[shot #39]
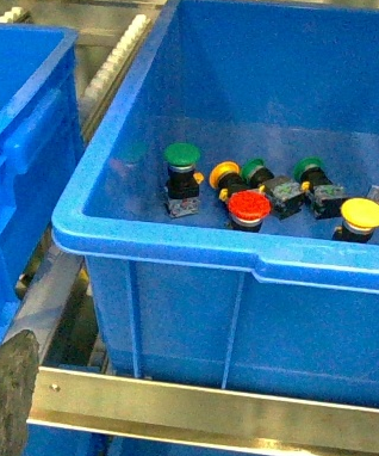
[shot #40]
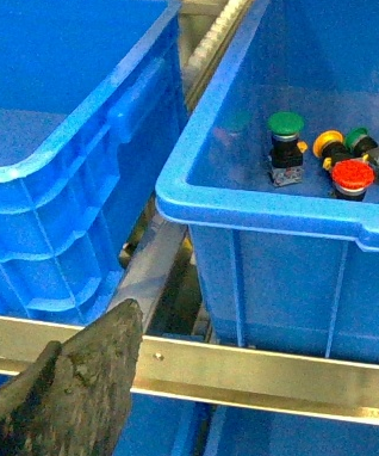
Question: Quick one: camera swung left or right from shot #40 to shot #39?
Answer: right

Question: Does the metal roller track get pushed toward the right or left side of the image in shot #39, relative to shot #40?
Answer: left

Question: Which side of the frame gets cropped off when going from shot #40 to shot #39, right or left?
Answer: left

